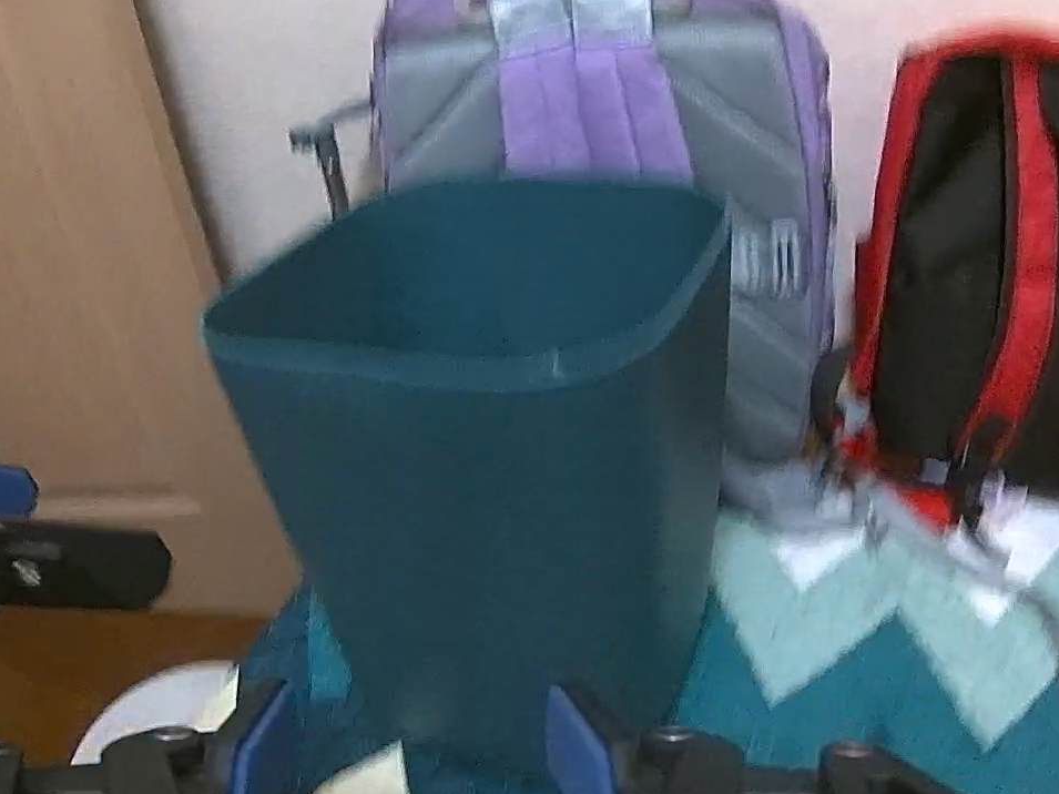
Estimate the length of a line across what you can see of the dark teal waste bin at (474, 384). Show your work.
Physical size ≈ 34.8 cm
Edges: (455, 760), (469, 184)
Apparent size = √((469 - 455)² + (760 - 184)²) = 576 px
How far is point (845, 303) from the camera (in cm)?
58.7
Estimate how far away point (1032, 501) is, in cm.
52.9
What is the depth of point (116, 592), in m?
0.17
